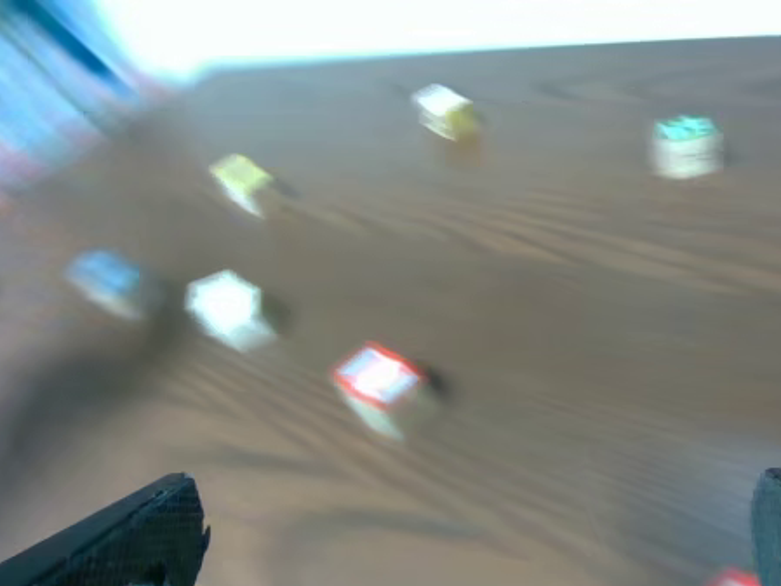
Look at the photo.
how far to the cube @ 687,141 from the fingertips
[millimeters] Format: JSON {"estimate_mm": 358}
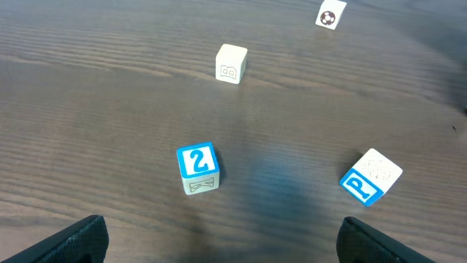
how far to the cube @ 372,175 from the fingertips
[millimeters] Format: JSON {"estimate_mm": 161}
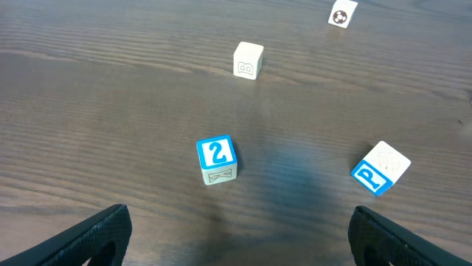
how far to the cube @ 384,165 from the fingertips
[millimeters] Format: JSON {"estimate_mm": 163}
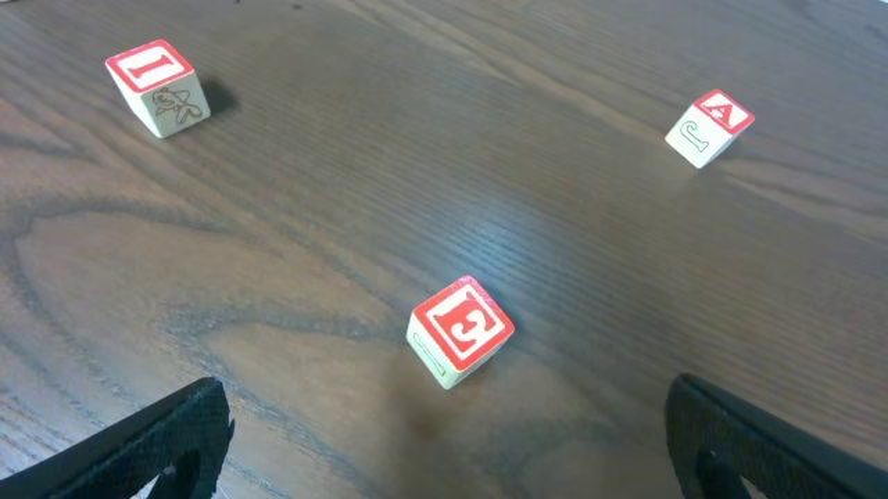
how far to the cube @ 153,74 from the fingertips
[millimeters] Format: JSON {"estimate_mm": 215}
